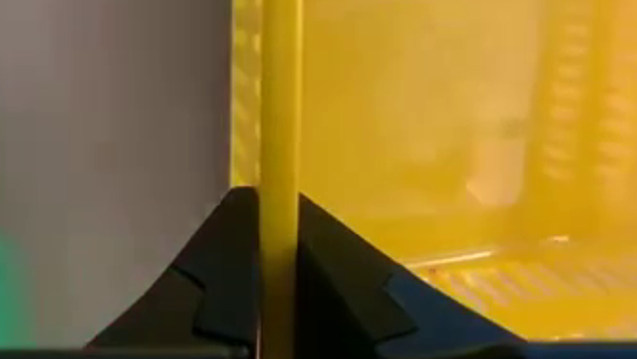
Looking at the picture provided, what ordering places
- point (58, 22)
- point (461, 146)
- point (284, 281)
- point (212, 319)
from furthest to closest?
point (461, 146), point (58, 22), point (284, 281), point (212, 319)

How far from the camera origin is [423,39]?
231mm

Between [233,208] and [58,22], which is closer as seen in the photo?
[233,208]

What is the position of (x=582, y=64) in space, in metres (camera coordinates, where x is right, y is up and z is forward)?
(0.103, 0.046, 0.262)

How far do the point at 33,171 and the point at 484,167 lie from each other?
0.556ft

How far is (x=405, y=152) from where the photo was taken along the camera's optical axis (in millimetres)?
238

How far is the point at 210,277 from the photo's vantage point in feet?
0.235

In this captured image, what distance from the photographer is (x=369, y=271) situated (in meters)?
0.077

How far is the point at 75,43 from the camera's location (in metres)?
0.203

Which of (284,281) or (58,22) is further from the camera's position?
(58,22)

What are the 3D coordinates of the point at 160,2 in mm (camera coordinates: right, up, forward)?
(-56, 63, 212)

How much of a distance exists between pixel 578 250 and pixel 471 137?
6.7 centimetres

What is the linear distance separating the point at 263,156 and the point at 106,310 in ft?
0.555

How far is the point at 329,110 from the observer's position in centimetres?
22.0

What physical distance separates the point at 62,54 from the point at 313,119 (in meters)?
0.090

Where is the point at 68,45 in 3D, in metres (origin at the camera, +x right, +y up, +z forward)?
(-0.086, 0.046, 0.203)

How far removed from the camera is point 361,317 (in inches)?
2.61

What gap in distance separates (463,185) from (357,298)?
0.191 m

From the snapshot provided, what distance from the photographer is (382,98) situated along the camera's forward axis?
0.229m

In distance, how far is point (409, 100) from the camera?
0.234 m

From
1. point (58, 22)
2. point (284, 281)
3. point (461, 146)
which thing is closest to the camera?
point (284, 281)

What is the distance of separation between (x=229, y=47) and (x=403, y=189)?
0.084 meters
